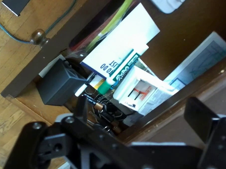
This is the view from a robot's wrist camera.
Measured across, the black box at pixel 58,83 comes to 8 centimeters.
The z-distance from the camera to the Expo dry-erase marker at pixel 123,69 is 32 centimeters.
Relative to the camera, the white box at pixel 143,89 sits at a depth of 32 centimeters.
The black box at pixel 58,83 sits 31 centimeters from the camera.
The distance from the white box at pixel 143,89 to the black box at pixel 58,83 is 15 centimeters.
